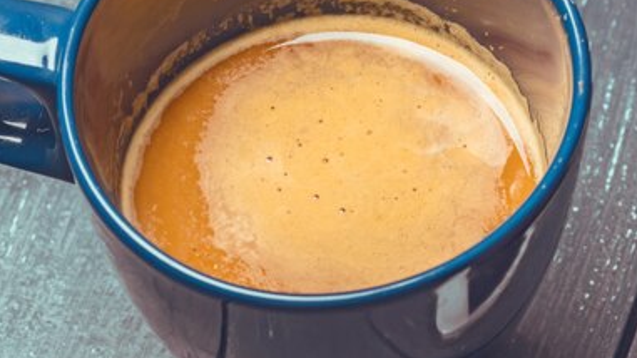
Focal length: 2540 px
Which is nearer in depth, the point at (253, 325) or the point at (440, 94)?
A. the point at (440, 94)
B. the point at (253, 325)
B
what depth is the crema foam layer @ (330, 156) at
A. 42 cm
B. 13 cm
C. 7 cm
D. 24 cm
A
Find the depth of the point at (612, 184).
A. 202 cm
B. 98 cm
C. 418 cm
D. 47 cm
D
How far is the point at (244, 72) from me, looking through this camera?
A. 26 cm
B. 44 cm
B
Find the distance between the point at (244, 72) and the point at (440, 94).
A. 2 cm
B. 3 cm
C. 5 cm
B
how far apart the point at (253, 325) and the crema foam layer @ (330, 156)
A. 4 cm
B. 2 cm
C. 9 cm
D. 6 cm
D
